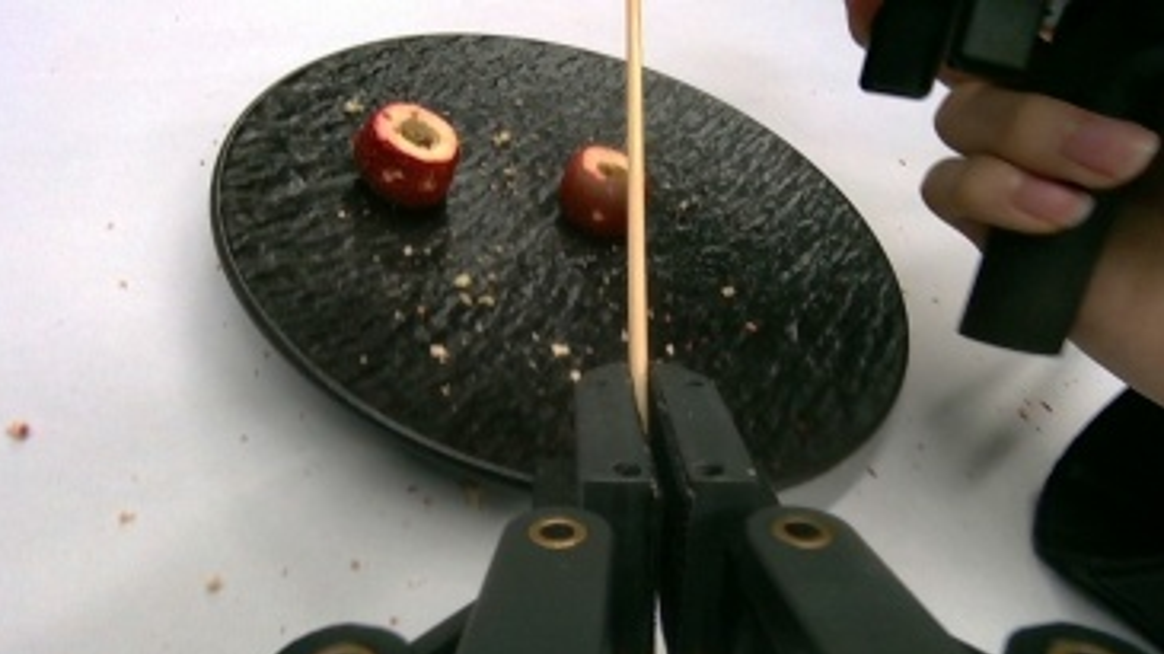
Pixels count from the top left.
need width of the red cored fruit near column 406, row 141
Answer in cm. Approx. 3 centimeters.
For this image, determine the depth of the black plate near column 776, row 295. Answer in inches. Approx. 9 inches.
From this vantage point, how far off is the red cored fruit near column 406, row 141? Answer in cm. Approx. 20 centimeters.
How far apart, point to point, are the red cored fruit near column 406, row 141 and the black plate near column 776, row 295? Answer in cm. Approx. 12 centimeters.
